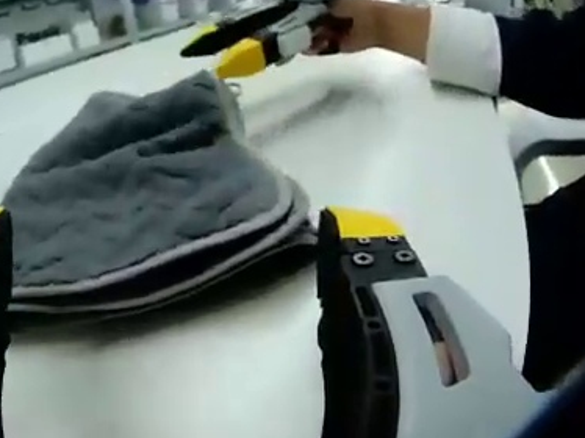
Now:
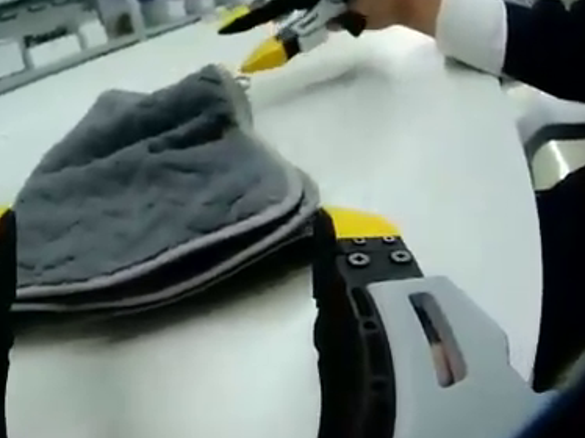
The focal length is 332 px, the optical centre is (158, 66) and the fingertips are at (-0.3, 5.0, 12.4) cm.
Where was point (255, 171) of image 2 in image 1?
[246, 179]
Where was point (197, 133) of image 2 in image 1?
[188, 139]
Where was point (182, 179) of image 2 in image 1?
[171, 183]
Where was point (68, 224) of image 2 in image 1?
[56, 225]
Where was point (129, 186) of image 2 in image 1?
[119, 190]
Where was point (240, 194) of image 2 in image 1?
[230, 201]
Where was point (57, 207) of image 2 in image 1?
[45, 208]
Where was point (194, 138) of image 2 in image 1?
[185, 143]
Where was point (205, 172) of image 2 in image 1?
[195, 178]
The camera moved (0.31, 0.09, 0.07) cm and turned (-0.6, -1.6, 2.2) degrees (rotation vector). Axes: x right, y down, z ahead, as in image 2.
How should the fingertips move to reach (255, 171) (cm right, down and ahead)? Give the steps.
In image 1: (246, 179)
Lens distortion: small
Without the rotation = (246, 179) rotated by (0.6, 1.6, -2.2) degrees = (260, 172)
Disparity in x = 260 - 255 = 5 px, too small to triangulate
Depth ≈ 16.5 cm
Right of the camera ≈ 5.1 cm
Down from the camera ≈ 5.6 cm
From the fingertips = (right, down, depth) - fingertips = (5.1, 5.6, 16.5) - (-0.3, 5.0, 12.4) = (5.4, 0.6, 4.1) cm
Between the fingers? no
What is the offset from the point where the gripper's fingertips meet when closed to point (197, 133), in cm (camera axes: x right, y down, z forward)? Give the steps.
In image 1: (188, 139)
Lens distortion: small
Without the rotation = (188, 139) rotated by (0.6, 1.6, -2.2) degrees = (200, 134)
Disparity in x = 200 - 197 = 3 px, too small to triangulate
Depth ≈ 22.9 cm
Right of the camera = (x - centre x) · depth / focal length = (197 - 158) · 22.9 / 332 = 2.7 cm
Down from the camera = (y - centre y) · depth / focal length = (133 - 66) · 22.9 / 332 = 4.6 cm
From the fingertips = (right, down, depth) - fingertips = (2.7, 4.6, 22.9) - (-0.3, 5.0, 12.4) = (3.0, -0.4, 10.5) cm
Between the fingers? no
